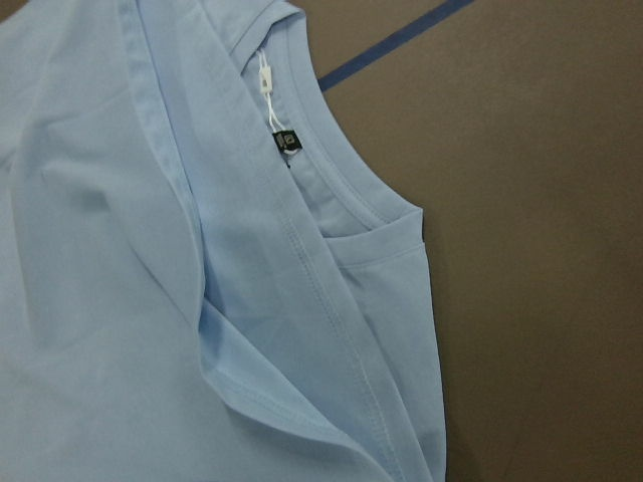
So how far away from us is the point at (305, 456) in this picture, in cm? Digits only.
24.4
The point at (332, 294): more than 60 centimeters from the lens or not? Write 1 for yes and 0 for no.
0
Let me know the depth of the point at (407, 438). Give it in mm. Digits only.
228
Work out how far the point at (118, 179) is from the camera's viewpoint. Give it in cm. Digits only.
33.4
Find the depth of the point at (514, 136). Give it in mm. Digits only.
242
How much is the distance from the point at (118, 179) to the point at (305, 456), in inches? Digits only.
9.0
